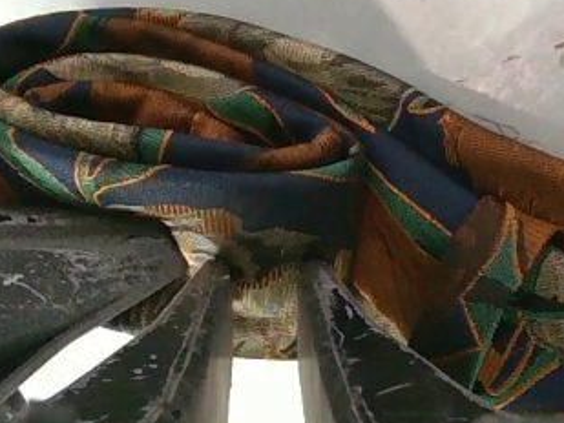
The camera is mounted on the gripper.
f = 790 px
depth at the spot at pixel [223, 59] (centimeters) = 15
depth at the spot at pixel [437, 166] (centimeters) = 13
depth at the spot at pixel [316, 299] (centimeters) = 12
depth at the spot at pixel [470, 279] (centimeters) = 12
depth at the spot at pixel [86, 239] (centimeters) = 14
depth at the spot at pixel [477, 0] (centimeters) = 12
